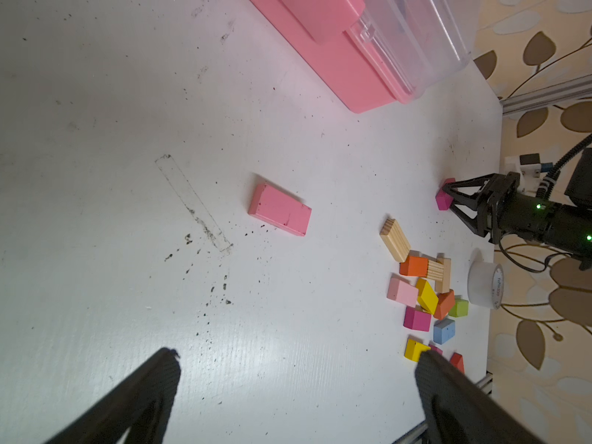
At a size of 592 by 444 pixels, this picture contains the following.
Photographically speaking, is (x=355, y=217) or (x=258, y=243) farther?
(x=355, y=217)

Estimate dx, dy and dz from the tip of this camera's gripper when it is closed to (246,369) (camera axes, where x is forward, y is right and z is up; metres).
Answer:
(0.134, -0.047, -0.077)

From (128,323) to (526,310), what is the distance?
34.76 inches

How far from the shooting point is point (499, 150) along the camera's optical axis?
0.678 meters

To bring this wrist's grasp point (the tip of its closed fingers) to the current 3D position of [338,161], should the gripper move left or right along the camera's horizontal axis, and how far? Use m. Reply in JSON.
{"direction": "right", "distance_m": 0.050}

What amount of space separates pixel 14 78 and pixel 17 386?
0.535 feet

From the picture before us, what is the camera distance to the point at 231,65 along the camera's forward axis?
21.6 centimetres

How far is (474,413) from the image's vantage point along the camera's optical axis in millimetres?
65

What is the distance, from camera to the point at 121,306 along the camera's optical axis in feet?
0.564

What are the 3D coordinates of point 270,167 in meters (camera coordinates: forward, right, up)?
(0.241, -0.025, 0.050)

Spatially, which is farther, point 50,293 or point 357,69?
point 357,69

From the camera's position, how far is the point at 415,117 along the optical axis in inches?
15.96

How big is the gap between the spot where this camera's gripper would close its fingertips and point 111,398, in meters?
0.059

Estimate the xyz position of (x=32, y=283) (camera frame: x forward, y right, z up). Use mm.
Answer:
(146, -153, -34)

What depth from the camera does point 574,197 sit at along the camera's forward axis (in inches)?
12.77

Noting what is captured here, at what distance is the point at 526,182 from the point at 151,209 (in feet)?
1.856

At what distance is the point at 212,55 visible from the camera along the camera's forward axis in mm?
206

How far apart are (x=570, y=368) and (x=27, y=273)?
0.959 meters

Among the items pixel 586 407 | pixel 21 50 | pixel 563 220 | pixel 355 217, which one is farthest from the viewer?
pixel 586 407

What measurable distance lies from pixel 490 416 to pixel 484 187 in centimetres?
44.3

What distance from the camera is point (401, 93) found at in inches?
9.77

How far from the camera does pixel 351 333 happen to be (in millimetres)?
317

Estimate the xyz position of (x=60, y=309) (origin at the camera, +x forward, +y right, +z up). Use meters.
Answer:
(0.154, -0.144, -0.050)

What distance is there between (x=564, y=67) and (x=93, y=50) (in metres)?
0.905

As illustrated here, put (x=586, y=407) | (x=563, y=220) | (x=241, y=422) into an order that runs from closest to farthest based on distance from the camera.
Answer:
1. (x=241, y=422)
2. (x=563, y=220)
3. (x=586, y=407)

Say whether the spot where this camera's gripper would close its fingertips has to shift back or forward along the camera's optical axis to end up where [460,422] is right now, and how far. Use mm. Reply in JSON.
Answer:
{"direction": "back", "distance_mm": 25}

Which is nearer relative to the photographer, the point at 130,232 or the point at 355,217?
the point at 130,232
